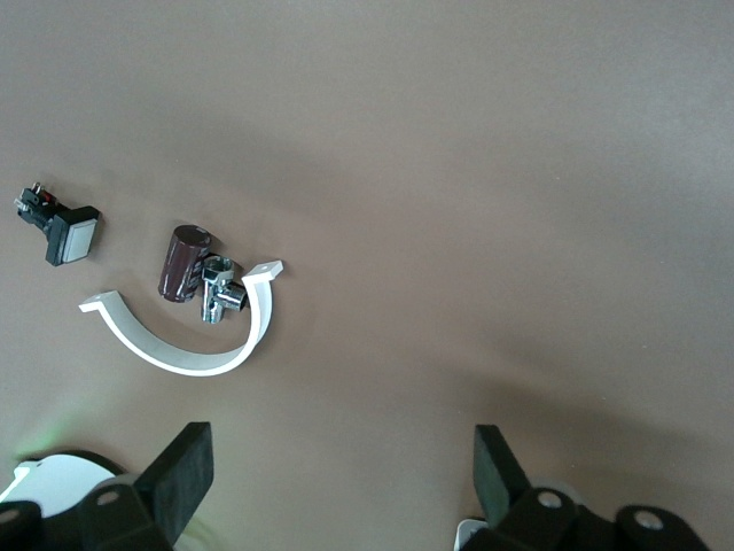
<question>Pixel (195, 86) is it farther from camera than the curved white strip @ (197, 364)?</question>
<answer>nope</answer>
